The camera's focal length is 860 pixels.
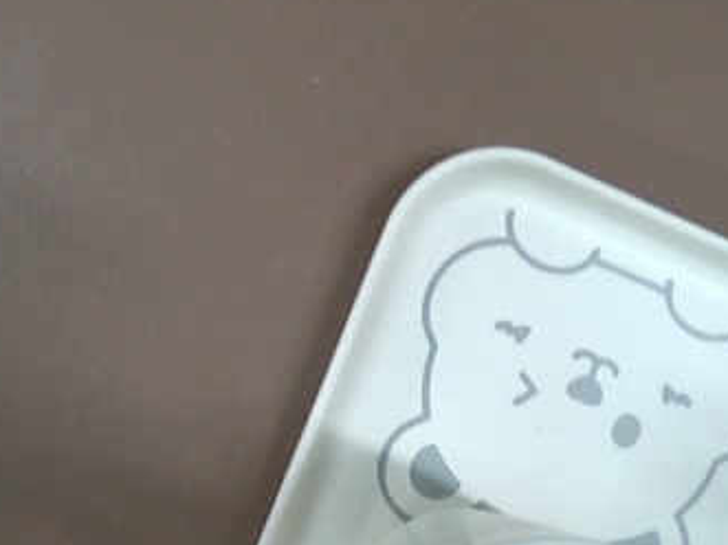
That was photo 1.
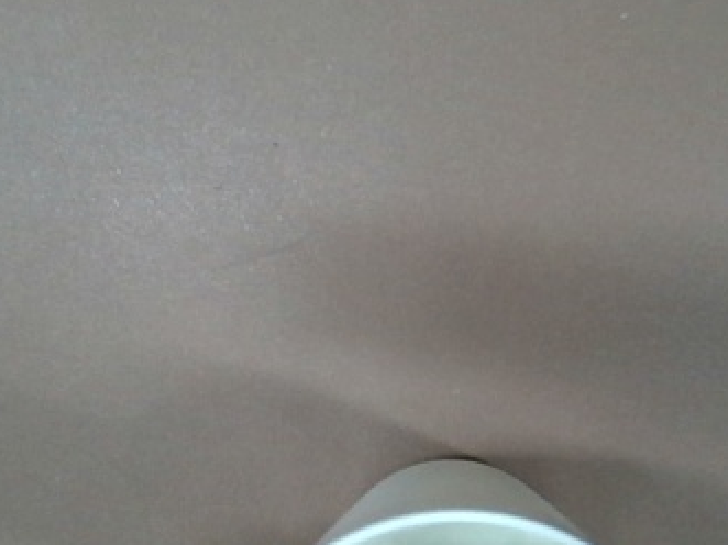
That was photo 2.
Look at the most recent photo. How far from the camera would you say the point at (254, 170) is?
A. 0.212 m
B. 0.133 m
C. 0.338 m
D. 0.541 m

A.

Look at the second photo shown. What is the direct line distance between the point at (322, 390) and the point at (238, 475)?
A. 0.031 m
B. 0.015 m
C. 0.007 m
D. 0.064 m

A.

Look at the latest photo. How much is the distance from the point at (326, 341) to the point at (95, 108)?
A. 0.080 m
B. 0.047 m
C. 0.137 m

A.

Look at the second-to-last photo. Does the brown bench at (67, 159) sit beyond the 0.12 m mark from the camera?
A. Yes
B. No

A.

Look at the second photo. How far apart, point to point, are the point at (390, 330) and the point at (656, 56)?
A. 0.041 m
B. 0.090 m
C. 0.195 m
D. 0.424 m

B.

